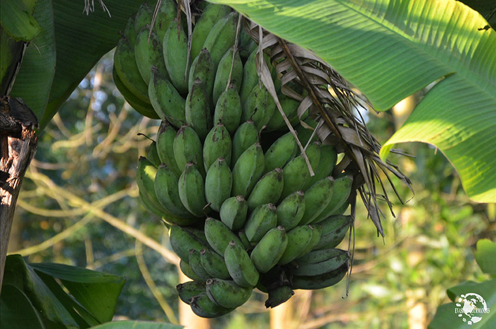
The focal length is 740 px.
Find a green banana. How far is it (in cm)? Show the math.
Location: (176, 56)
Edge pixels: (174, 18), (180, 93)
Span in the image = sqrt((180 - 174)**2 + (93 - 18)**2) = 75 px
Real span ~ 12.2 cm
Depth = focal length * real span / span in the image = 740 * 12.2 / 75 = 120.4 cm
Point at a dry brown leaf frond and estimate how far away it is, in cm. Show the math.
Location: (332, 116)
Edge pixels: (246, 19), (393, 213)
Span in the image = sqrt((393 - 246)**2 + (213 - 19)**2) = 243 px
Real span ~ 38.8 cm
Depth = focal length * real span / span in the image = 740 * 38.8 / 243 = 118.2 cm
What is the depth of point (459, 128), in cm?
104.3
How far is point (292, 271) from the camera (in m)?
1.173
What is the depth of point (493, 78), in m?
1.115
